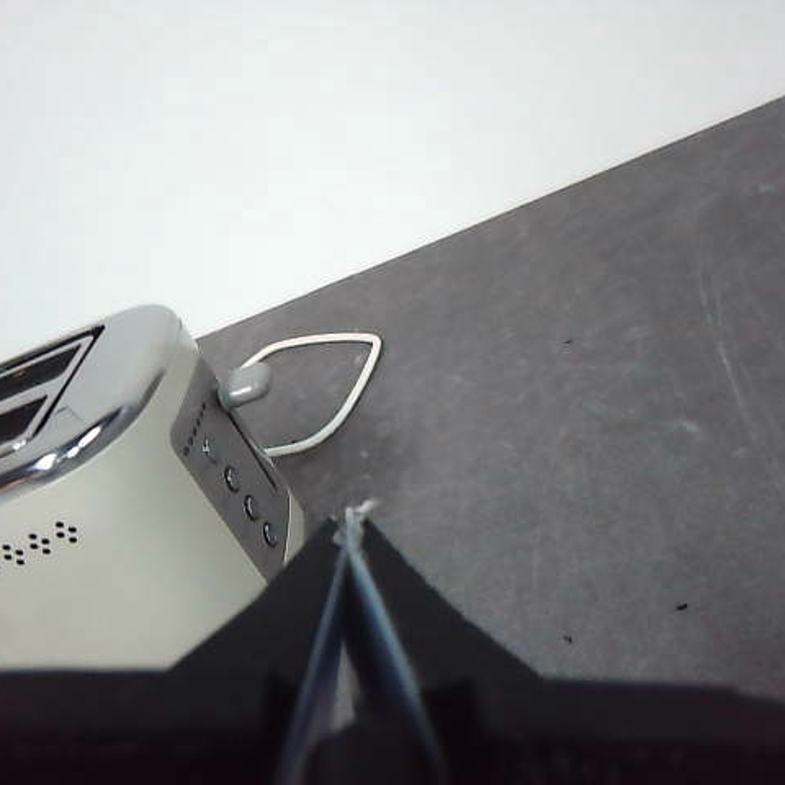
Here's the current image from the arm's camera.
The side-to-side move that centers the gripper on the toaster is 12 centimetres left.
